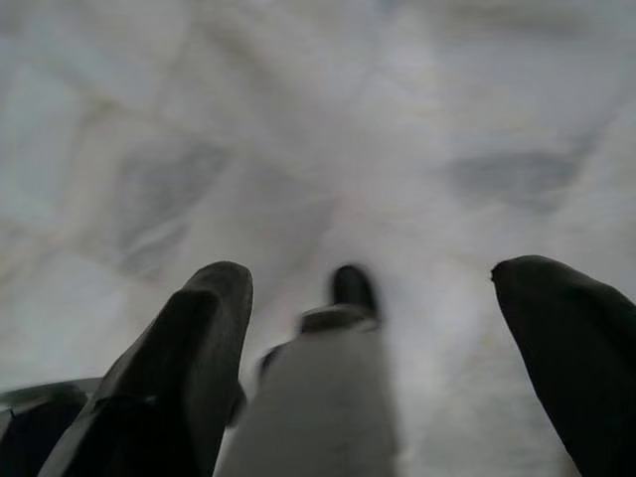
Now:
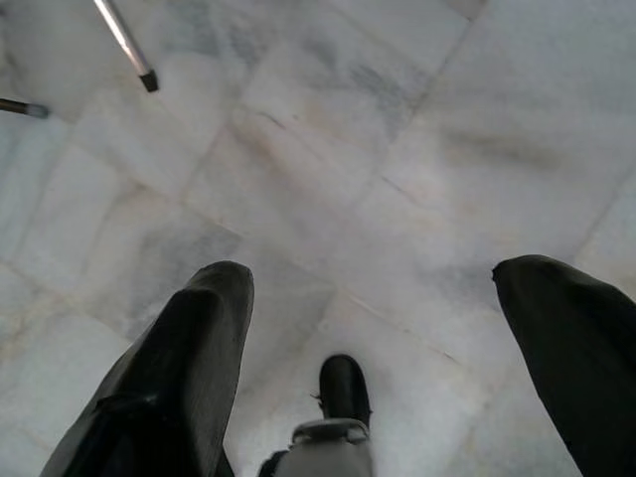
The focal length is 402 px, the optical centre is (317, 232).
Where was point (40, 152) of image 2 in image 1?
out of view
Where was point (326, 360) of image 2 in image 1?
[333, 272]
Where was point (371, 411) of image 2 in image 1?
[383, 319]
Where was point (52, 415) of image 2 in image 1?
[57, 355]
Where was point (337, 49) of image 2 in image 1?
out of view
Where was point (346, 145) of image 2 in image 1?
[336, 33]
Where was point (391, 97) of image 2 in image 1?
out of view
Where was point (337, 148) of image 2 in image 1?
[326, 38]
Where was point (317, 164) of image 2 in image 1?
[305, 59]
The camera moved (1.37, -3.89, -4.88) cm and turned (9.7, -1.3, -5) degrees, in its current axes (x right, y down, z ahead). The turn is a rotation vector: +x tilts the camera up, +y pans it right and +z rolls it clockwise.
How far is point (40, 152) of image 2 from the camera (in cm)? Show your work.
Same point in image 1: out of view, so can't triangulate
Depth by eye ≈ 80.0 cm
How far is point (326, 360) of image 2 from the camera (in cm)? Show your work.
Same point in image 1: (333, 272)
Lens distortion: small
Without the rotation = (333, 272) rotated by (-9.7, 1.3, 5) degrees = (336, 344)
Parallax in y = 344 - 360 = -16 px
Pixels from centre = 344 - 232 = 112 px
Depth = (focal length · move down - pixels from centre · move ahead) / parallax = (402 · (-3.89) - 112 · (-4.88)) / (-16) = (-1563.78 - (-546.56)) / (-16) = -1017.22 / (-16) = 63.6 cm
